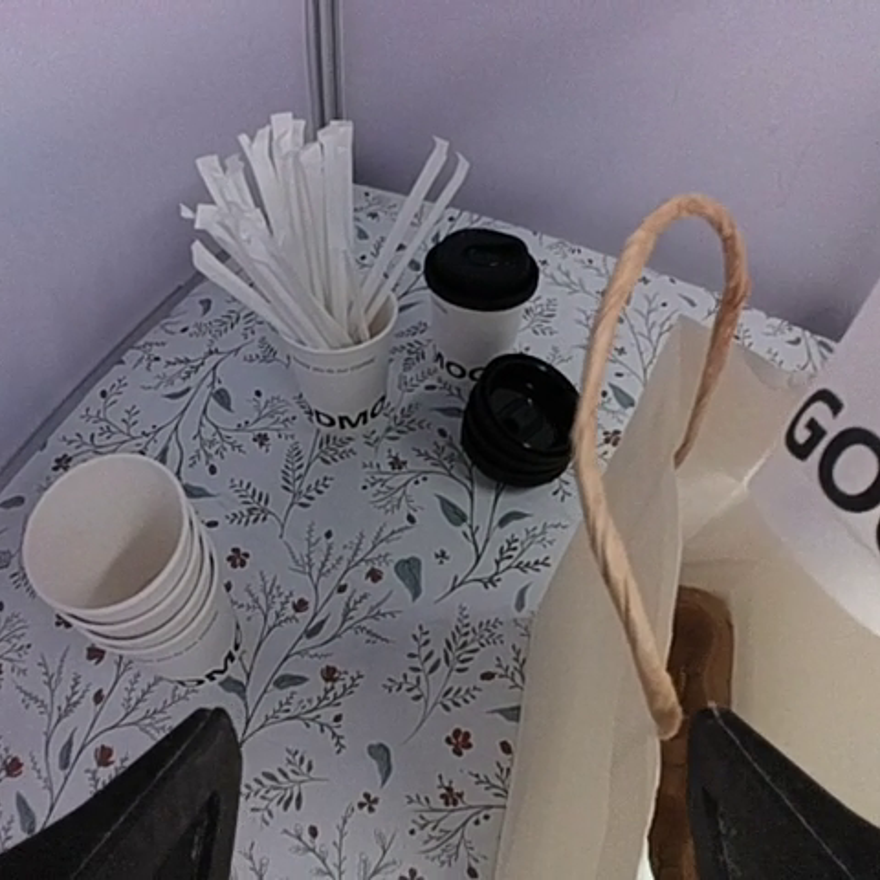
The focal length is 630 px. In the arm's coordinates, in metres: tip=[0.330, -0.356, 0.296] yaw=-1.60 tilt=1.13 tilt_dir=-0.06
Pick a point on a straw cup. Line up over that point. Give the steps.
Straw cup: pixel (338, 369)
Going straight down, the gripper lands at: (425, 830)
Error right in the picture ≈ -0.071 m
Error up in the picture ≈ 0.281 m
Picture right, in the arm's axes = (cos(yaw), sin(yaw)) = (cos(-1.60), sin(-1.60)) = (-0.029, -1.000)
Picture up, in the arm's axes = (-sin(yaw), cos(yaw)) = (1.000, -0.029)
Move = error right × picture right + error up × picture up = -0.071 × (-0.029, -1.000) + 0.281 × (1.000, -0.029) = (0.283, 0.063) m
Target = tip + move = (0.330, -0.356) + (0.283, 0.063) = (0.613, -0.293) m
Distance to move = √(0.283² + 0.063²) = 0.290 m
Lined up to begin with (within 0.02 m)? 0.290 ≥ 0.02, so no
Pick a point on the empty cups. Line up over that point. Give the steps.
Empty cups: pixel (127, 558)
Going straight down, the gripper lands at: (425, 830)
Error right in the picture ≈ -0.176 m
Error up in the picture ≈ 0.124 m
Picture right, in the arm's axes = (cos(yaw), sin(yaw)) = (cos(-1.60), sin(-1.60)) = (-0.029, -1.000)
Picture up, in the arm's axes = (-sin(yaw), cos(yaw)) = (1.000, -0.029)
Move = error right × picture right + error up × picture up = -0.176 × (-0.029, -1.000) + 0.124 × (1.000, -0.029) = (0.129, 0.172) m
Target = tip + move = (0.330, -0.356) + (0.129, 0.172) = (0.459, -0.184) m
Distance to move = √(0.129² + 0.172²) = 0.215 m
Lined up to begin with (within 0.02 m)? 0.215 ≥ 0.02, so no
